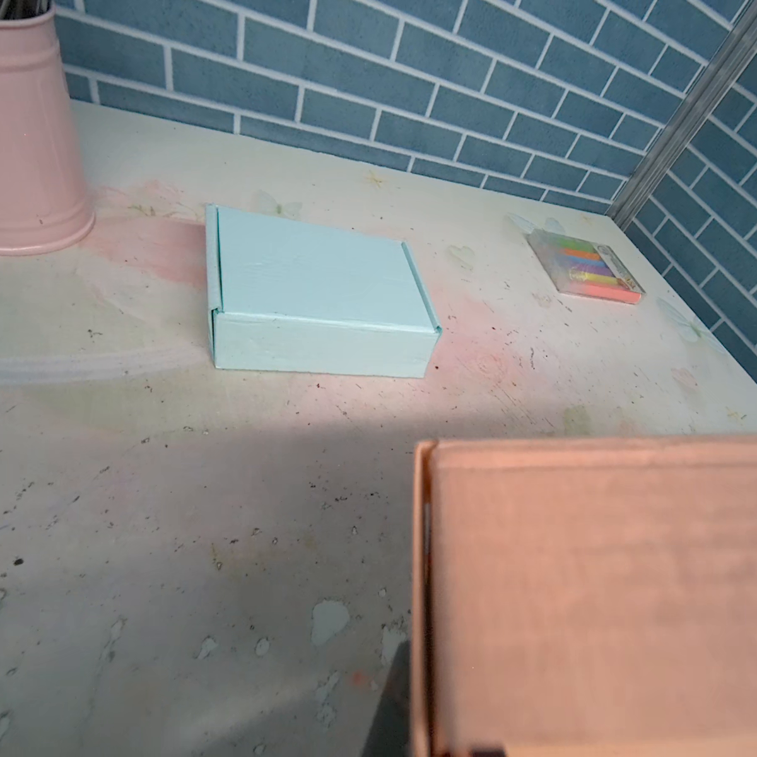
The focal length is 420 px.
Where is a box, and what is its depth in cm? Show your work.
Position in the image: (319, 303)
Edges: (207, 286), (427, 296)
Apparent size = √((427 - 207)² + (296 - 286)²) = 220 px
True size ≈ 15.2 cm
Distance = focal length · true size / apparent size = 420 · 15.2 / 220 = 29.0 cm
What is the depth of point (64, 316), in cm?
25.7
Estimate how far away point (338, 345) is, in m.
0.292
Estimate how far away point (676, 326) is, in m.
0.592
